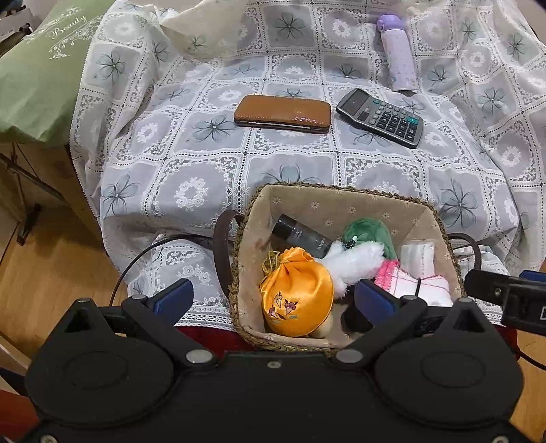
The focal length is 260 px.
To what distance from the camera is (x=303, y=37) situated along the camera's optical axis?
462 mm

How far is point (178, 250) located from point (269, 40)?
510mm

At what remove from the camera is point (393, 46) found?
417 mm

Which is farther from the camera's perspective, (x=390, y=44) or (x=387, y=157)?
(x=390, y=44)

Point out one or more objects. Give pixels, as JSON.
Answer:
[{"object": "green cushion", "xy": [37, 68]}]

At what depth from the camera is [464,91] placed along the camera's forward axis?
38.2 centimetres

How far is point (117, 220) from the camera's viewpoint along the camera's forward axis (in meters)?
0.32

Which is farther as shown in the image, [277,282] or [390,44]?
[390,44]

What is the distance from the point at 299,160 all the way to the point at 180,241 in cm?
19.3

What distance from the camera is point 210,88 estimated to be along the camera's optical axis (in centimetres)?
47.5

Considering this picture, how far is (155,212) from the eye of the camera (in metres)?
0.31

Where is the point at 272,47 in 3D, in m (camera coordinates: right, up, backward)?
(-0.008, 0.419, -0.504)

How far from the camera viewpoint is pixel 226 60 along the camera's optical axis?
544 mm

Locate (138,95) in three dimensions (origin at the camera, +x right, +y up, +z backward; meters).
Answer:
(-0.264, 0.244, -0.392)

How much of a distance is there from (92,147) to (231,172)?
0.855ft

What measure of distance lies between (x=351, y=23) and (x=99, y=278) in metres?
1.20

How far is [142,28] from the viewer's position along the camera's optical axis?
0.39 meters

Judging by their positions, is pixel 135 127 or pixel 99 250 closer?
pixel 135 127
